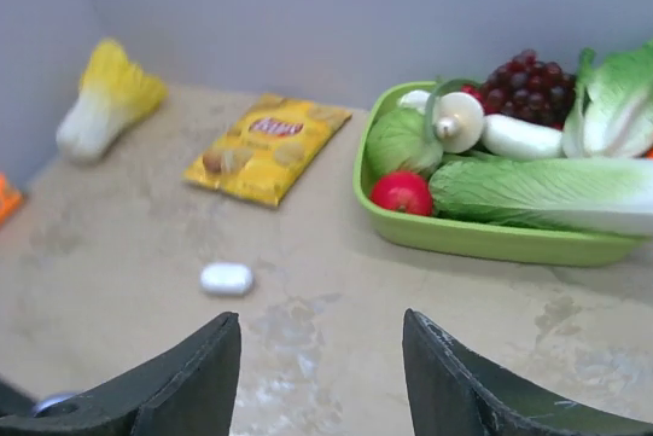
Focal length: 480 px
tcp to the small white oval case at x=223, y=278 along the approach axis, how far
27.6 centimetres ahead.

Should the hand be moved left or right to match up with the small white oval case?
I'd say left.

